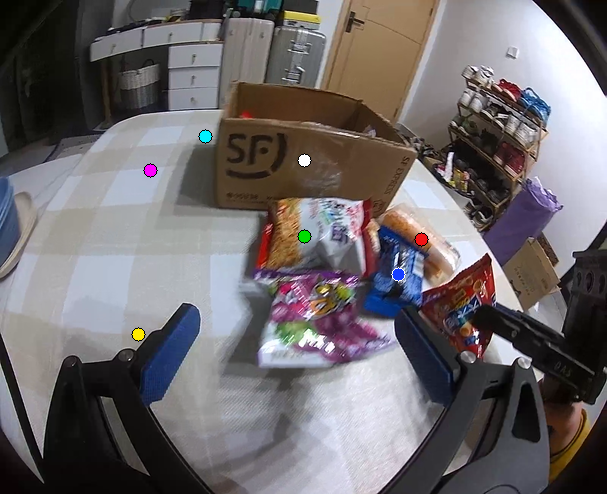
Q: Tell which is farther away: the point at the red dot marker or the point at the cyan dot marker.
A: the point at the cyan dot marker
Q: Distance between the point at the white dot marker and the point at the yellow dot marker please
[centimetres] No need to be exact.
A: 22 cm
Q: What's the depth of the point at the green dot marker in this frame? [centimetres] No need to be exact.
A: 19 cm
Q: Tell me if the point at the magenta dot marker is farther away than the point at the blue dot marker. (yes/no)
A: yes
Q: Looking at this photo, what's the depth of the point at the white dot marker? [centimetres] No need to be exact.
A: 22 cm
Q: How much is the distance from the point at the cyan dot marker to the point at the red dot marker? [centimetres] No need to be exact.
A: 39 cm
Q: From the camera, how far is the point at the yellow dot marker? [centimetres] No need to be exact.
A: 15 cm
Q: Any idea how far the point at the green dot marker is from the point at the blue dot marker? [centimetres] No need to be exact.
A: 9 cm
